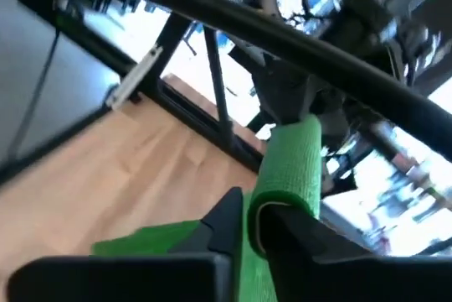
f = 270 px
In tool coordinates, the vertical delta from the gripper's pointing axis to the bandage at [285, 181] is 15 mm up.
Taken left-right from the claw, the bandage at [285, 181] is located 8 mm to the right.
